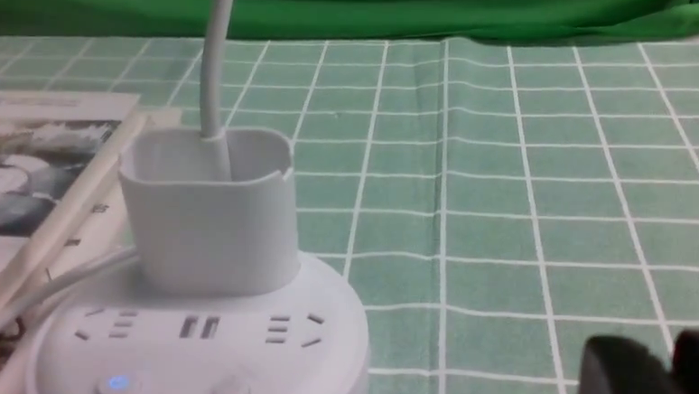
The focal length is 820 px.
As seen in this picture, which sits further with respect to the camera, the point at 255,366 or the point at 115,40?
the point at 115,40

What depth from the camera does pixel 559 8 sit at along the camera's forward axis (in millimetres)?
668

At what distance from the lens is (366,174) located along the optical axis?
1.613 ft

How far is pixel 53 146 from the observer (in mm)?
453

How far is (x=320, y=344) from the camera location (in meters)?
0.323

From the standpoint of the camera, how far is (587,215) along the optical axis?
17.68 inches

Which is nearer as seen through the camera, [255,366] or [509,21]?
[255,366]

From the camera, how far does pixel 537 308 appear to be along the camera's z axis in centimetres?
38.5

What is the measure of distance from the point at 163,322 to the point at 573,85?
36.9cm

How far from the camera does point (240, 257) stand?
1.110 ft

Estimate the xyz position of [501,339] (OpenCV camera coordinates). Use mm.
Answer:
(68, 64, 369)

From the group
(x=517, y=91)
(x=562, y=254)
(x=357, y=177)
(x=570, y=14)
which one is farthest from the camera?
(x=570, y=14)

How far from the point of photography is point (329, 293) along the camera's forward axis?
1.144ft

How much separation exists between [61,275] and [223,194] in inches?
4.31

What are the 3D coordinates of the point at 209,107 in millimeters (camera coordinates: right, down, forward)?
(-56, -36, 328)

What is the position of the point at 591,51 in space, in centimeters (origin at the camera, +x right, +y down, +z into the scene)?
(18.9, -11.3, 63.7)

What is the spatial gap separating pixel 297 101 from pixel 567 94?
191 mm

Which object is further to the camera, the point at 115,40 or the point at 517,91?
the point at 115,40

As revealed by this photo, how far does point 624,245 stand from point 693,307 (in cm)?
5.2

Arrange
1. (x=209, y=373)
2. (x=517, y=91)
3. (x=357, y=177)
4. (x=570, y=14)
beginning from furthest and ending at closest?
(x=570, y=14), (x=517, y=91), (x=357, y=177), (x=209, y=373)

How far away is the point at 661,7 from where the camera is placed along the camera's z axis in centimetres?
66.1

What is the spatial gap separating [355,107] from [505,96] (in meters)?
0.106

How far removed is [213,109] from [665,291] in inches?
9.07
